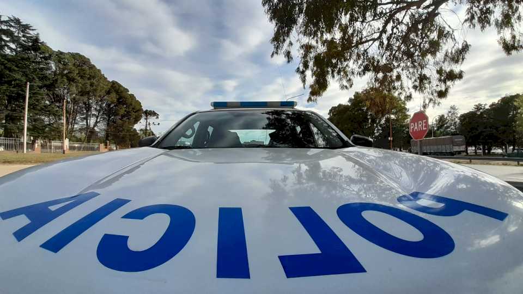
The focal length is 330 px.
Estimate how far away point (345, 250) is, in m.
2.792
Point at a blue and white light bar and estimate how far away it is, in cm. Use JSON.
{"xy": [253, 104], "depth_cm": 459.4}
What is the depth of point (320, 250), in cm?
278.9
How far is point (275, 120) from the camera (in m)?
4.131
